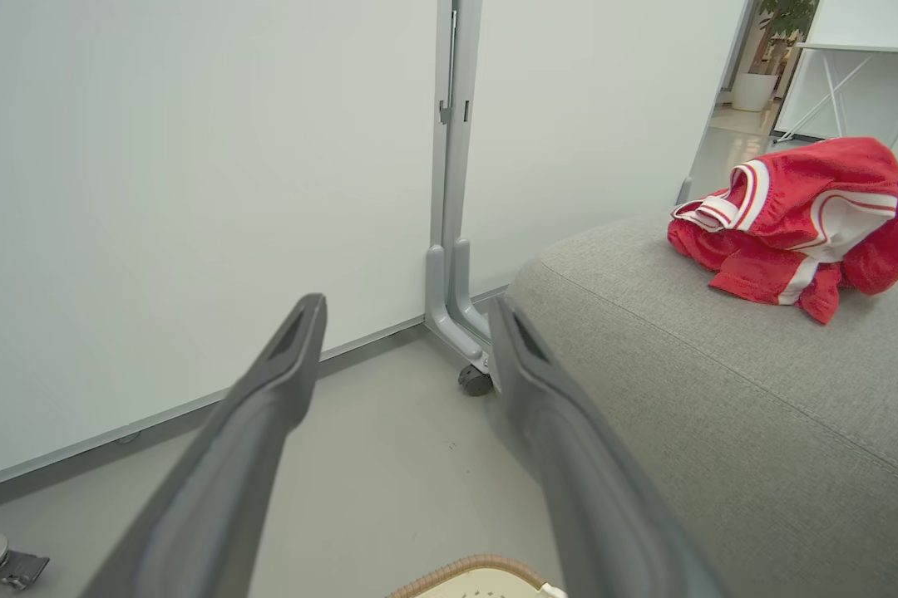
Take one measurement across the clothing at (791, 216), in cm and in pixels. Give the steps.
Actual size ≈ 15.4 cm
Edge pixels: (759, 158), (837, 297)
Size in pixels = √((837 − 759)² + (297 − 158)²) = 159 px
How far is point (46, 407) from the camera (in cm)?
53.7
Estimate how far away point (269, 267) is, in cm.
63.2
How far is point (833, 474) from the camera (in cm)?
29.6
